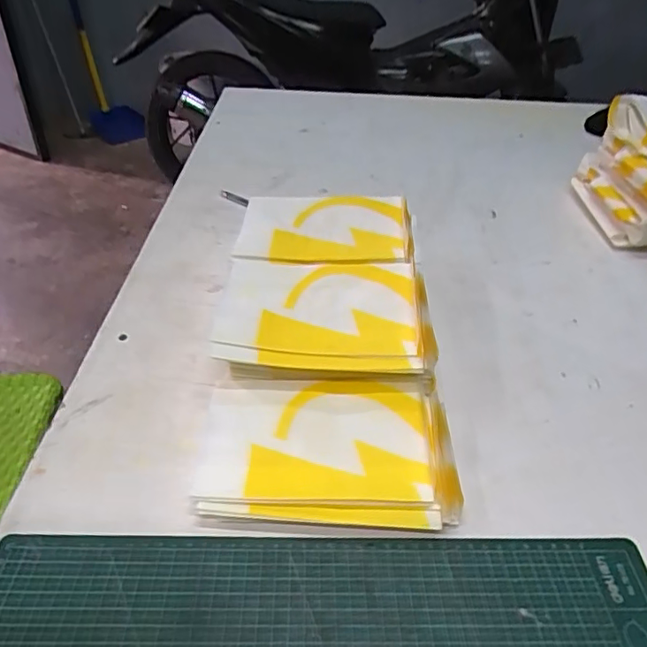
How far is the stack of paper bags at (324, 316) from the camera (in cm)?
50.5
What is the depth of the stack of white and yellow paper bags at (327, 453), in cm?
42.4
